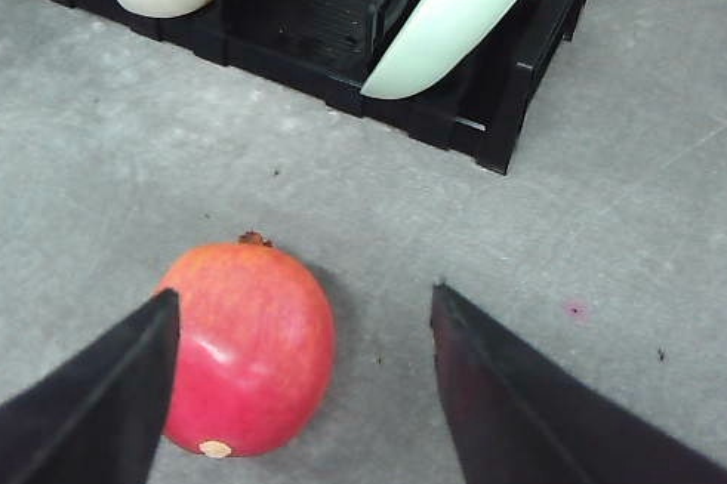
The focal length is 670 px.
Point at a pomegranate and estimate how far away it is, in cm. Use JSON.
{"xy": [253, 351], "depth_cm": 23.1}
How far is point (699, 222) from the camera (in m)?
0.321
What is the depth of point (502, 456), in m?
0.090
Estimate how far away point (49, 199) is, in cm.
36.0
